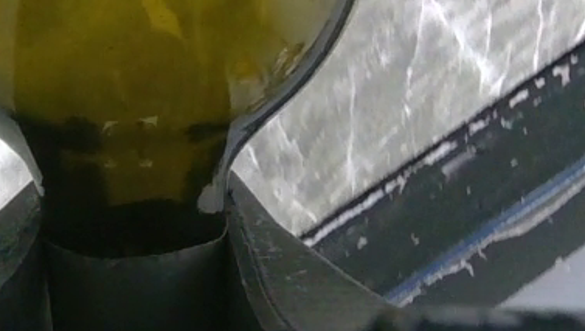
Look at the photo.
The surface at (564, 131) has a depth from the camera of 32.1 centimeters.
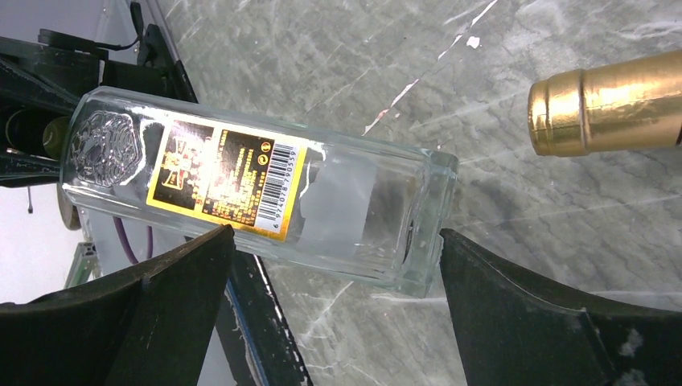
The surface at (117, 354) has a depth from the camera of 7.6 centimeters.
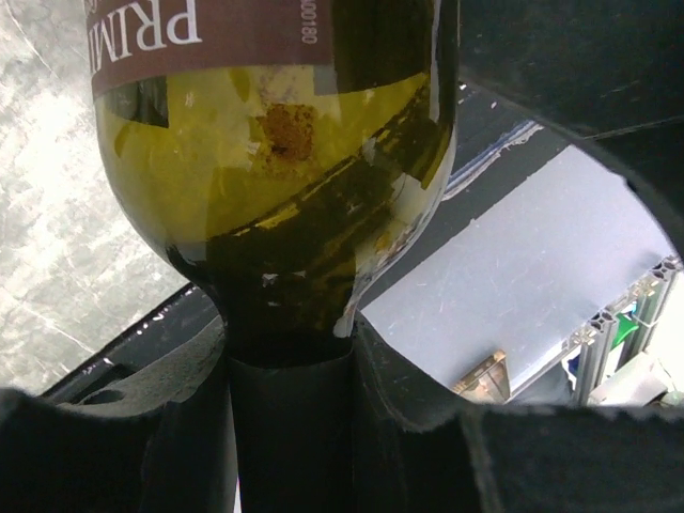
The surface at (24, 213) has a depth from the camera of 18.9 centimeters.
